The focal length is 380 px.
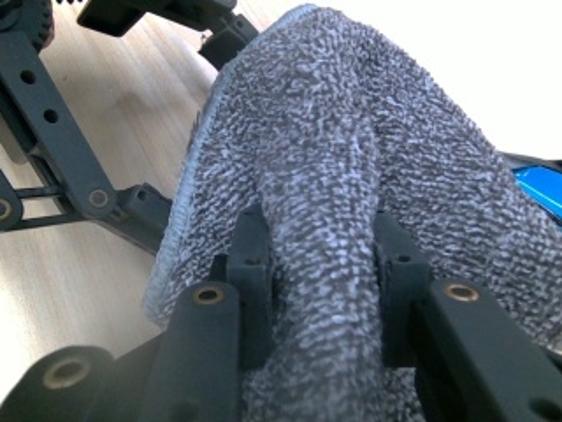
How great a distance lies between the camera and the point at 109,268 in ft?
0.453

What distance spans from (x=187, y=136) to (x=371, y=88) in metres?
0.090

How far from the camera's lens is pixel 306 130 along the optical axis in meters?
0.087

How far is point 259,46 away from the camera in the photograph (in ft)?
0.342

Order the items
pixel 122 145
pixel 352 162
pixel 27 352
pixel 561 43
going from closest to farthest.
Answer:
pixel 352 162, pixel 27 352, pixel 122 145, pixel 561 43

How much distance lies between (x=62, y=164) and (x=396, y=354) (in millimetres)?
93

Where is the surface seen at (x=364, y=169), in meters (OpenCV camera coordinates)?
(0.019, -0.009, 0.086)

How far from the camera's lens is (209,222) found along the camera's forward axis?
0.092 m

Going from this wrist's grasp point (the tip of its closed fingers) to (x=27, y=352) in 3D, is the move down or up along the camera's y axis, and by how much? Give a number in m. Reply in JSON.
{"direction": "down", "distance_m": 0.040}

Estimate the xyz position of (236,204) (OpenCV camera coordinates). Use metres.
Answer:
(-0.011, -0.001, 0.091)

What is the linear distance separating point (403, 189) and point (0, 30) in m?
0.106

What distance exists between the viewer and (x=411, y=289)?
7.0 centimetres

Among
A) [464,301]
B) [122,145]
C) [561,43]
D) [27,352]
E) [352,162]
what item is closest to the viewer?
[464,301]

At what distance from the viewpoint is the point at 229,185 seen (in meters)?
0.092

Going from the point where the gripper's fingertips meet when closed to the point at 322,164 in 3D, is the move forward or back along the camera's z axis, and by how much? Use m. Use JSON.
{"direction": "back", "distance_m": 0.029}

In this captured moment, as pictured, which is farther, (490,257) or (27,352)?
(27,352)

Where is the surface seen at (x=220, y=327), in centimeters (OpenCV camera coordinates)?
(-0.9, 1.7, 5.7)

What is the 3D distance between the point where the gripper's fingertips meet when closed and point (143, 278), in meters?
0.065

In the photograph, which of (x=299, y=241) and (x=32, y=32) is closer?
(x=299, y=241)

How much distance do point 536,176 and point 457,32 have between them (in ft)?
0.358

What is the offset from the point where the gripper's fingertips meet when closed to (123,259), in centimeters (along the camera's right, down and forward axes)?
(-6.6, 1.1, 2.7)

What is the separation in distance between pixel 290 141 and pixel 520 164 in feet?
0.303

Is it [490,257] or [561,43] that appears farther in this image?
[561,43]

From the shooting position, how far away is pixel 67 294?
133mm

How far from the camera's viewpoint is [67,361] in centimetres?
5.3

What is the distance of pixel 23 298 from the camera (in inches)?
5.18

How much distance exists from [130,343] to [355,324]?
92mm
